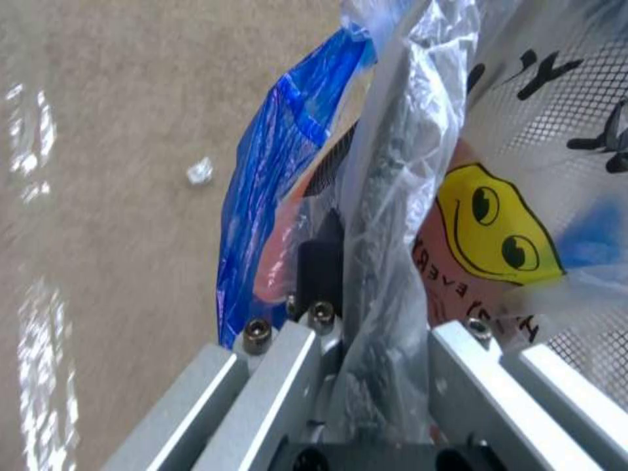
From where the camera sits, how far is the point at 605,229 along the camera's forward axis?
161mm

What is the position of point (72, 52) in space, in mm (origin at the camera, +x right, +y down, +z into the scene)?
(-338, -192, 444)

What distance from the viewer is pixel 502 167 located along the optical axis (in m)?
0.19

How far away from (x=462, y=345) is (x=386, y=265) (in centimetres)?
2.5

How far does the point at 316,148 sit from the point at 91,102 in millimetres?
443

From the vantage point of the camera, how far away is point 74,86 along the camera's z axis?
1.425 feet

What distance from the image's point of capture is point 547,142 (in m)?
0.17

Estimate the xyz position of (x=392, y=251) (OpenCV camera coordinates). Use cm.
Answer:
(2.3, 0.4, 9.1)

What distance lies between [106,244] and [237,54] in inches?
12.56

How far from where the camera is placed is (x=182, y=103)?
1.618 feet

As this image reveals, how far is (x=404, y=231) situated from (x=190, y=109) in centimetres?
48.2

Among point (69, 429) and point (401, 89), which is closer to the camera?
point (401, 89)

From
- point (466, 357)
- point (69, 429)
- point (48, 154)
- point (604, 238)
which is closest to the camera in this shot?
point (466, 357)

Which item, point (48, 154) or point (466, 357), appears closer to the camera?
point (466, 357)

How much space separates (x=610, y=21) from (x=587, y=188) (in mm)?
59

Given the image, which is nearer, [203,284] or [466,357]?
[466,357]

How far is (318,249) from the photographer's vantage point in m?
0.11

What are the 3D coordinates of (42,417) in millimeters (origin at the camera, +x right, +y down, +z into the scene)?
(-285, 144, 335)

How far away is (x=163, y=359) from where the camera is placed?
0.40m

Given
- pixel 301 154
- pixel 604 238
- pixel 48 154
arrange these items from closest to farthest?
pixel 301 154
pixel 604 238
pixel 48 154

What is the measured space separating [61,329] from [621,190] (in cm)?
49.2

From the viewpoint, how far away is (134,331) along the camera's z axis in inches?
15.34

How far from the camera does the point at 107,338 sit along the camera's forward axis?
37.6 centimetres
